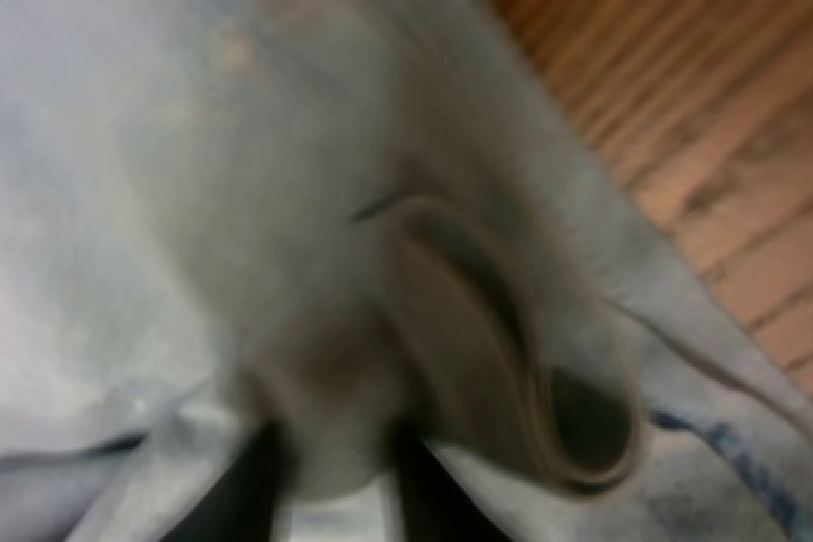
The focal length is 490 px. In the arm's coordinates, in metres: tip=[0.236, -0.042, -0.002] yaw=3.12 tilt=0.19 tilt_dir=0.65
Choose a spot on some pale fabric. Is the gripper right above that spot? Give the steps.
Pale fabric: at (356, 347)
Spot straight below the gripper: (338, 430)
Error right in the image ≈ 0.003 m
Error up in the image ≈ 0.020 m
Image right, in the arm's axes = (cos(yaw), sin(yaw)) = (cos(3.12), sin(3.12)) = (-1.000, 0.022)
Image up, in the arm's axes = (-sin(yaw), cos(yaw)) = (-0.022, -1.000)
Move = error right · image right + error up · image up = 0.003 · (-1.000, 0.022) + 0.020 · (-0.022, -1.000) = (-0.003, -0.020) m
Target = tip + move = (0.236, -0.042) + (-0.003, -0.020) = (0.233, -0.062) m
Length of the move = √((-0.003)² + (-0.020)²) = 0.02022 m
Lined up (within 0.02 m)? 0.02022 ≥ 0.02, so no
